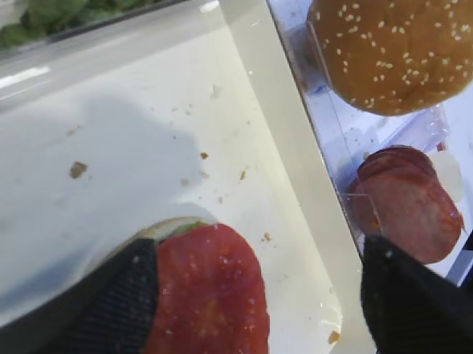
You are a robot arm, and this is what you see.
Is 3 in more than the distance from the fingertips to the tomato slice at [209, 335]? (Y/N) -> Y.
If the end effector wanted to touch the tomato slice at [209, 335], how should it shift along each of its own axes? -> Left by 0.8 in / down by 1.9 in / forward by 0.9 in.
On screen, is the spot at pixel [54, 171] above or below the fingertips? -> Above.
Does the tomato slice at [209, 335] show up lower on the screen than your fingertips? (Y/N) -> Y.
